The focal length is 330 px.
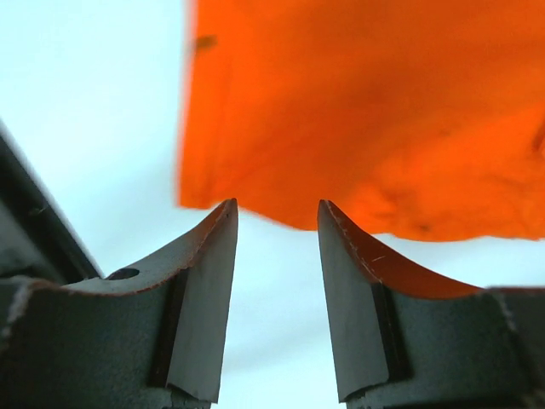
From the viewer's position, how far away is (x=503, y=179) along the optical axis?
232mm

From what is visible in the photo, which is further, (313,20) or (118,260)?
(118,260)

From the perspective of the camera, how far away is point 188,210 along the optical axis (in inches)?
9.28

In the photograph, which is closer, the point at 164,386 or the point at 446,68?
the point at 164,386

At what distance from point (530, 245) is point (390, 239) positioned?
11.4 cm

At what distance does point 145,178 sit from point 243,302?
124 mm

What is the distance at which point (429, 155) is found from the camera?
8.81 inches

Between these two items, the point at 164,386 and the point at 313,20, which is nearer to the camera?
the point at 164,386

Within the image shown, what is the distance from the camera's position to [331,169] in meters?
0.23

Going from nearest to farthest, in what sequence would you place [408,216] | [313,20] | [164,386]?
[164,386], [313,20], [408,216]

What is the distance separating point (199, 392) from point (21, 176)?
8.30 inches

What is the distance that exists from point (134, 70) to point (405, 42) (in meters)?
0.17

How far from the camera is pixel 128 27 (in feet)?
0.64

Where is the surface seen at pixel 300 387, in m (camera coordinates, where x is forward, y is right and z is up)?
(0.305, 0.017, -0.170)

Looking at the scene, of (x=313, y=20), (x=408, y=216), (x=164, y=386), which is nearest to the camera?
(x=164, y=386)

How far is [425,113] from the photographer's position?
21.2cm

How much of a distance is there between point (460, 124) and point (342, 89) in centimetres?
8.2

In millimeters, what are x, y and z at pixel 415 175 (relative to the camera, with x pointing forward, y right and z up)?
(229, 92, 21)

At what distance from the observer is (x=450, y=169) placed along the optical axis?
22.8 centimetres

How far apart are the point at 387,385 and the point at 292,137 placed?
0.18 metres

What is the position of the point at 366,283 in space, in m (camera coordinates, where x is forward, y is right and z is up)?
(0.071, 0.018, -0.017)

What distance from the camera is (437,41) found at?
0.20m

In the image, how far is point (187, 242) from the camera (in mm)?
94
